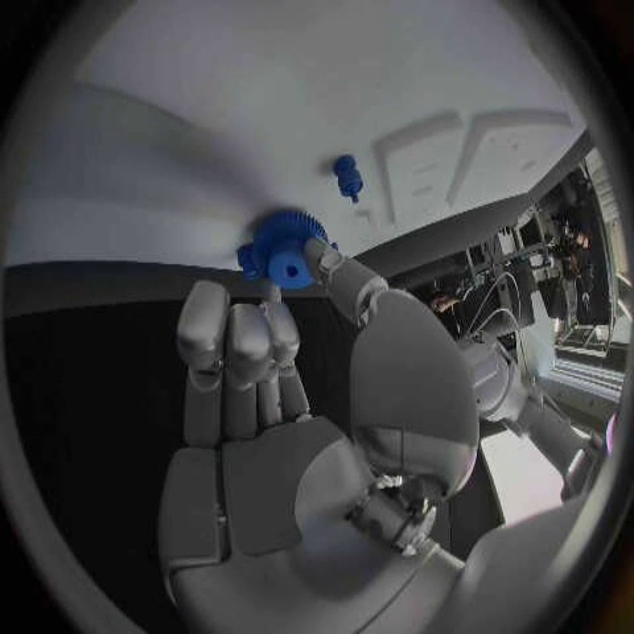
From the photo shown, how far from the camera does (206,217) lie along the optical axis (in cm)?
9.5

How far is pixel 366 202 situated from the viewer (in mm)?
132

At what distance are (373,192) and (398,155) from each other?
0.042 metres

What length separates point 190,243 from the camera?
0.112 metres

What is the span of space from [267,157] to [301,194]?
1.48 inches

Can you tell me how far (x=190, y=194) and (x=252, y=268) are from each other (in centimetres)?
7.5

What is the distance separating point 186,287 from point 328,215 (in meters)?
0.188

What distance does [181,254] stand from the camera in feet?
0.384

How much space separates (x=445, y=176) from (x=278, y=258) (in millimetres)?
139

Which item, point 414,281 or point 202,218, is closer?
point 202,218

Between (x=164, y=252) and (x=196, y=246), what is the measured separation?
0.086 ft

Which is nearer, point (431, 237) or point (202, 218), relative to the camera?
point (202, 218)

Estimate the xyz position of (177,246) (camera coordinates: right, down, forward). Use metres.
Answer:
(-0.101, -0.042, 0.107)

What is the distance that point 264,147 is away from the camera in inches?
2.63

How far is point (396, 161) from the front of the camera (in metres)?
0.083

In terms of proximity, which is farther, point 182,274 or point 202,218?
point 182,274

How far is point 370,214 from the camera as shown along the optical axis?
15.2 centimetres

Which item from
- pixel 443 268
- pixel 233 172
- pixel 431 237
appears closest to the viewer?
pixel 233 172

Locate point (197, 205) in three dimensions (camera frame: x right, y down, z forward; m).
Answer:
(-0.067, -0.052, 0.083)

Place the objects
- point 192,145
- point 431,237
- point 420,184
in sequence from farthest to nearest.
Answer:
point 431,237, point 420,184, point 192,145

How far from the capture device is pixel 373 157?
86 millimetres

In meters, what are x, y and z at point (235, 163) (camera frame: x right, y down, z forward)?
(-0.037, -0.060, 0.069)

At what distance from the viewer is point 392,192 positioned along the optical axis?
4.41 inches
